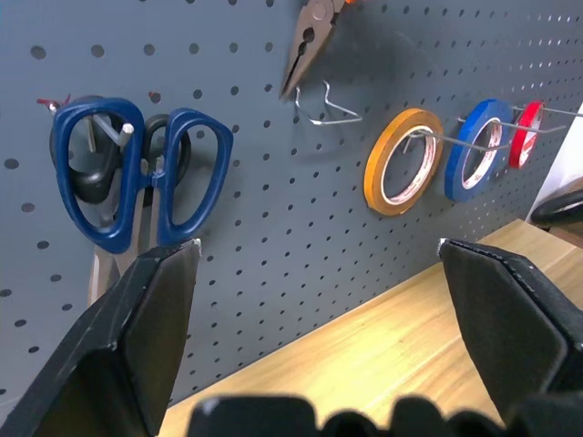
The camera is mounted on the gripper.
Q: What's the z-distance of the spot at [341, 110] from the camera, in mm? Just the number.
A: 273
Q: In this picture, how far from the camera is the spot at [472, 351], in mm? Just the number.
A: 90
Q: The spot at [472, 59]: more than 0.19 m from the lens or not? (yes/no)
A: Yes
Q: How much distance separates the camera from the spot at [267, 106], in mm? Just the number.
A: 235
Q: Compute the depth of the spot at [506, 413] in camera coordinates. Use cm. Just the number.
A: 7.5
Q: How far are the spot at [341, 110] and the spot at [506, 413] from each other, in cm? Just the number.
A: 23.4
